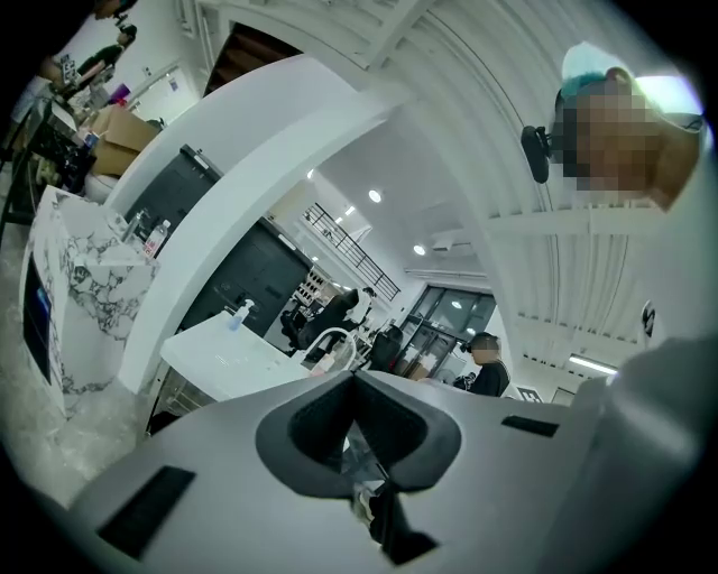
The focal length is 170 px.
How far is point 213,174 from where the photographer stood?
0.695 metres

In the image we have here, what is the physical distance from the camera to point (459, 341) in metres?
4.716

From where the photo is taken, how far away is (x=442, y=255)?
598.2 cm

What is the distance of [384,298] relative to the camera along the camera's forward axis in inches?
292.36

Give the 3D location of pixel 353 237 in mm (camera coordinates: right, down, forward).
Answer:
(-116, -2026, 6715)

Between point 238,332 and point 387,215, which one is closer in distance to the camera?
point 238,332

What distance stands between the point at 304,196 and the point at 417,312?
625.0 cm

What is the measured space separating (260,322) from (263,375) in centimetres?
50.3

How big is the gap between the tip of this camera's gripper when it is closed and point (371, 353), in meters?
2.006

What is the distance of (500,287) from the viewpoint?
179.6cm

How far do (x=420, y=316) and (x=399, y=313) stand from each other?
892 mm

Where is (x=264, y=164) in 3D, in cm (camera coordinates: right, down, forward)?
(-43.1, -57.3, 63.0)

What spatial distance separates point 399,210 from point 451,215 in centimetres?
180.2

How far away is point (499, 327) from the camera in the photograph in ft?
12.171

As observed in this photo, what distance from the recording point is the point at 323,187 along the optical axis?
19.263 feet

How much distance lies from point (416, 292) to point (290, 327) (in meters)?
6.562

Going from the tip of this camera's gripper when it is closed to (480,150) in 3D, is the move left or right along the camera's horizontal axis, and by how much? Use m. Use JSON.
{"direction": "right", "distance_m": 1.065}

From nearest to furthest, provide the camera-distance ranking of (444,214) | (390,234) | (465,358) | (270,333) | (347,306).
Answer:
1. (347,306)
2. (270,333)
3. (465,358)
4. (444,214)
5. (390,234)

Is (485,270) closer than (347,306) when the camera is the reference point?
No

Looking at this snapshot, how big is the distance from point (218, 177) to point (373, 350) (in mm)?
2143

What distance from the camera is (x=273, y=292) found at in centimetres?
101.9

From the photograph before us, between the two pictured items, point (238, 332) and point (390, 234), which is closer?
point (238, 332)

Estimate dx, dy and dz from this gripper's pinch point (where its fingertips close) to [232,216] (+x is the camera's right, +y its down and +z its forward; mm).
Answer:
(-550, -360, 504)

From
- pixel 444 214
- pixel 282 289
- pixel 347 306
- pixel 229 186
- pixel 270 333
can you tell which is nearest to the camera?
pixel 229 186

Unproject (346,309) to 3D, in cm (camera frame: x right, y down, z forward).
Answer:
(-9.7, 21.0, 151.6)

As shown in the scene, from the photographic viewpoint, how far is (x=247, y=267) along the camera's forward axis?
91.5 cm

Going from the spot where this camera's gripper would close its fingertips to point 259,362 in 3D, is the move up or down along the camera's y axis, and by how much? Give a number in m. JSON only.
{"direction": "down", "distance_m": 0.281}
